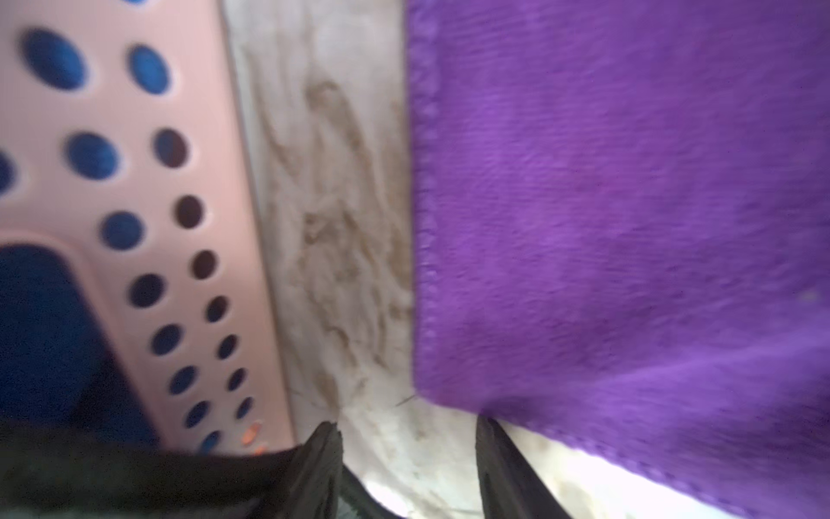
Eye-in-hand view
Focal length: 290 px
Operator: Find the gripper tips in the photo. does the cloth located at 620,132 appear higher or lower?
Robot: higher
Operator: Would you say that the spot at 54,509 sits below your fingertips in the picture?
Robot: yes
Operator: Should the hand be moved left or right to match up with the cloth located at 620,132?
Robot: right
